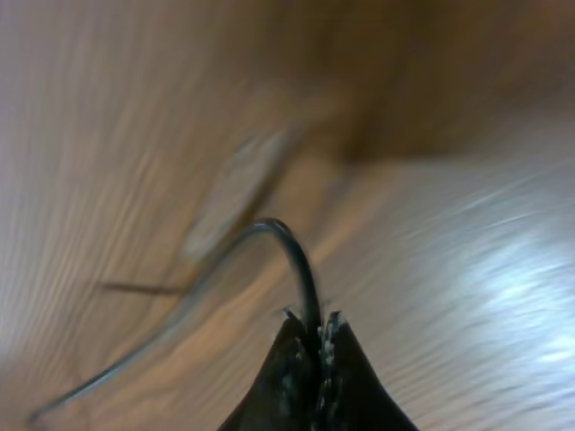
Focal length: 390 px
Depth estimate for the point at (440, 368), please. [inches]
5.7 inches
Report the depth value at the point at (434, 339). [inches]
5.6 inches
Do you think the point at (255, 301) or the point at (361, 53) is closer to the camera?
The point at (361, 53)
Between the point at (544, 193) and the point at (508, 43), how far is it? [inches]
1.7 inches
